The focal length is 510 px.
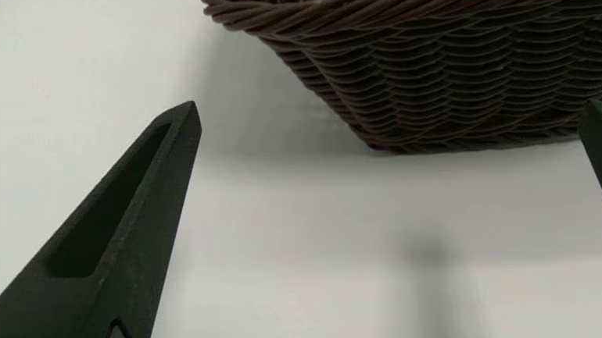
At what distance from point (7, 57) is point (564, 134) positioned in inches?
14.31

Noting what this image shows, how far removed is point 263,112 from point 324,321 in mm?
124

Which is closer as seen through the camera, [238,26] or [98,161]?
[238,26]

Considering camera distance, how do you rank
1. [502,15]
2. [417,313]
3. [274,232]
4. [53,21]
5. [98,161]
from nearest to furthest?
[502,15] → [417,313] → [274,232] → [98,161] → [53,21]

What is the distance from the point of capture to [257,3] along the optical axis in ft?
0.494

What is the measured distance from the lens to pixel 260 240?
8.54 inches

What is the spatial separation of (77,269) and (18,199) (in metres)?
0.213

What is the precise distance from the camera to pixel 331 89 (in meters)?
0.200

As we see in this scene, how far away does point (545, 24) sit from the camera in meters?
0.150

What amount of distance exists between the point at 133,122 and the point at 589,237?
0.235m

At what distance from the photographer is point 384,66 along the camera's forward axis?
17.2cm

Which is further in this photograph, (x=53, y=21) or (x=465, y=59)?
(x=53, y=21)

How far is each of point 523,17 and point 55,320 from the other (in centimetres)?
13.9

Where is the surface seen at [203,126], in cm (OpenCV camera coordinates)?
(-5.1, -2.3, 27.5)

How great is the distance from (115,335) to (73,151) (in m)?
0.231

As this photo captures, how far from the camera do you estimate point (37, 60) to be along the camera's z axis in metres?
0.359

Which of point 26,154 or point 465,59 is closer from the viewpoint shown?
point 465,59

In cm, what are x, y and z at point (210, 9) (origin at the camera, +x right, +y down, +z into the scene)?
(-2.8, -5.0, 15.8)

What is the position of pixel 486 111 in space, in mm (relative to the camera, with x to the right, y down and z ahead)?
(75, -23, 195)

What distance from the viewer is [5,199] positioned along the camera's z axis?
270 millimetres

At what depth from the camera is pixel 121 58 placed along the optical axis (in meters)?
0.339

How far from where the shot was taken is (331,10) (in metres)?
0.141

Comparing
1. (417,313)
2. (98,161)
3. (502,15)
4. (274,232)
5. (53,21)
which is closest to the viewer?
(502,15)
